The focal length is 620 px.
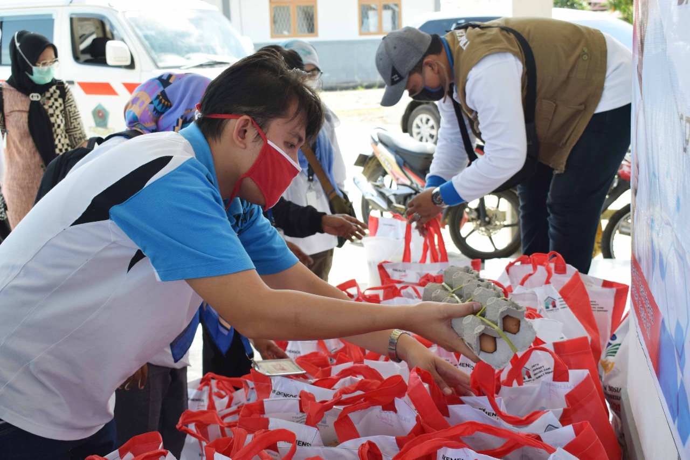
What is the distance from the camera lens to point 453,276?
1530 millimetres

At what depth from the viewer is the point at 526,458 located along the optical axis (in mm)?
1252

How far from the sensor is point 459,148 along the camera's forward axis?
2889 millimetres

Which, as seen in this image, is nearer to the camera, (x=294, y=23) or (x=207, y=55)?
(x=207, y=55)

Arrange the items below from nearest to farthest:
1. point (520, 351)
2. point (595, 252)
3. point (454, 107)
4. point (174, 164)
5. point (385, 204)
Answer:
point (174, 164) → point (520, 351) → point (454, 107) → point (595, 252) → point (385, 204)

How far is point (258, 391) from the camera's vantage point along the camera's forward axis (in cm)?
161

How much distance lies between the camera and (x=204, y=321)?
2.09 m

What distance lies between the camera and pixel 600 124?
8.00 feet

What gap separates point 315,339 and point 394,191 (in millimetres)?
3971

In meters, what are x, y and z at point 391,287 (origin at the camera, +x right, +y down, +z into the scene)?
(0.16, 0.19, 2.10)

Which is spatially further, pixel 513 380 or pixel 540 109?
pixel 540 109

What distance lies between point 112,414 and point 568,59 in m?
2.04

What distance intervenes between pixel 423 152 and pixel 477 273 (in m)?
3.56

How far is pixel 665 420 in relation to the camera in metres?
1.08

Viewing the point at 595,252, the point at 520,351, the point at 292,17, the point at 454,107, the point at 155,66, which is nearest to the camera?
the point at 520,351

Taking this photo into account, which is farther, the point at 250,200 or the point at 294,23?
the point at 294,23

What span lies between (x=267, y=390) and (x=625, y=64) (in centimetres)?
187

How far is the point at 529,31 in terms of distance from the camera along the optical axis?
2430 mm

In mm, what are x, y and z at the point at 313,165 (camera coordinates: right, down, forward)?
(-139, -286, 2748)

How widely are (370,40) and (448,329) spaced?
1645 cm

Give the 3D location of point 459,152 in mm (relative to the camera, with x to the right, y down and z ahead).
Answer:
(531, -359, 2898)

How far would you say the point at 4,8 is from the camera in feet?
22.2

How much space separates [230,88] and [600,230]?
12.0ft
